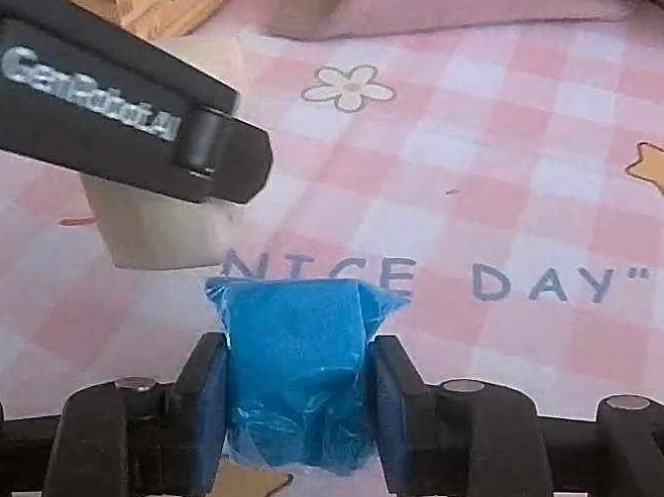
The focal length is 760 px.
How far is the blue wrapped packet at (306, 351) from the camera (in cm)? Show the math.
Real span: about 3.4 cm
Edges: (306, 279), (306, 467)
Span in pixels = 467 - 279 = 188 px
Depth = focal length * real span / span in pixels = 760 * 3.4 / 188 = 13.7 cm
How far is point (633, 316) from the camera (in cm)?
22.4
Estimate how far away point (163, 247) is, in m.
0.173
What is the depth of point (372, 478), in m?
0.190
